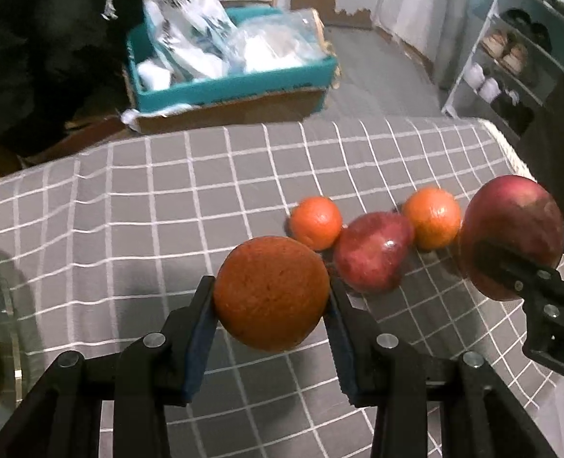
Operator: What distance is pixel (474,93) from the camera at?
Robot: The camera is 937 millimeters from pixel (474,93).
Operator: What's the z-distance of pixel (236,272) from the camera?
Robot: Depth: 99 millimeters.
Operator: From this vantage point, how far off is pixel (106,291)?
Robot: Estimated at 195 millimeters.
